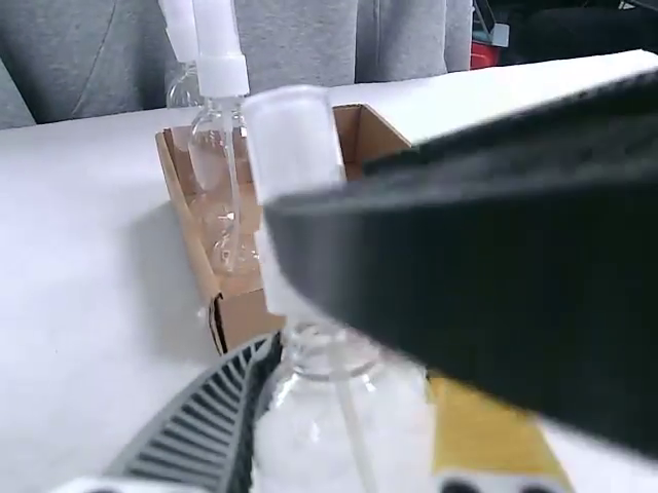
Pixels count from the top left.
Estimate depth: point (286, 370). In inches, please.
4.0 inches.
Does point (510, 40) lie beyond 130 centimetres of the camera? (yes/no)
Yes.
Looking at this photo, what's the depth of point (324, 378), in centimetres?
9.8 centimetres.
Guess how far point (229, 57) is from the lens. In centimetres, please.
21.6 centimetres.
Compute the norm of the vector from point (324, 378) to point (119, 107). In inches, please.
16.7 inches.
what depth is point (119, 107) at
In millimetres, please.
437 millimetres.
